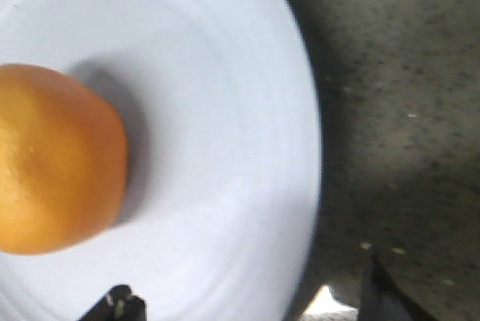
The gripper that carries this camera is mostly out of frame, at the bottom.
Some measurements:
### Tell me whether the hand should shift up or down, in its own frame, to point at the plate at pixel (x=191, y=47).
For pointing at the plate at pixel (x=191, y=47), the required vertical shift in the gripper frame is up.

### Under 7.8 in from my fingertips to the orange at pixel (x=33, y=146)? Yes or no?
yes

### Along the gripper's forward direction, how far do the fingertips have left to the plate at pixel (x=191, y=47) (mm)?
About 114 mm, forward only.

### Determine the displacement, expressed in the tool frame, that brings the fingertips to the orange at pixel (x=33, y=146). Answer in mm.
You'd move 76 mm to the left, 23 mm up and 66 mm forward.

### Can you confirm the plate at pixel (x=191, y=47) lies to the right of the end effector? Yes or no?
no

